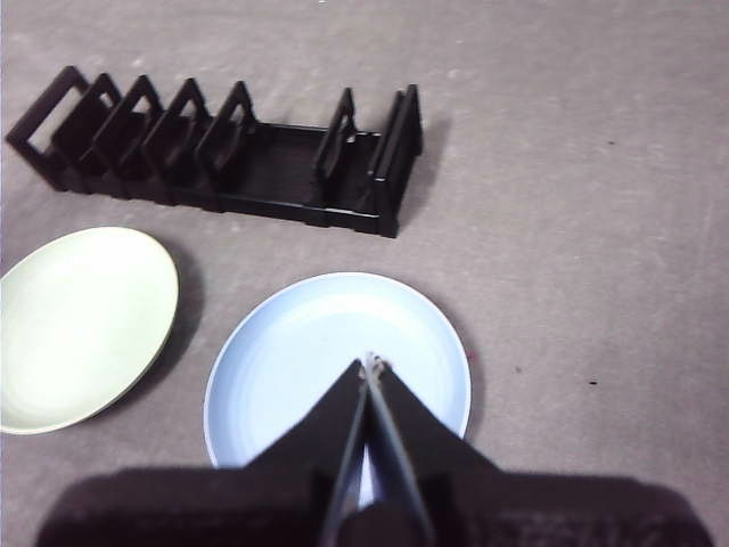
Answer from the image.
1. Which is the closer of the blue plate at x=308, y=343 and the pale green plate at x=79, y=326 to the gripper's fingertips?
The blue plate
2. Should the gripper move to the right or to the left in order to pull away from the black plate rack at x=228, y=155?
Right
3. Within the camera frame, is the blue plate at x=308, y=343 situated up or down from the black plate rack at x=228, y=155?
Down
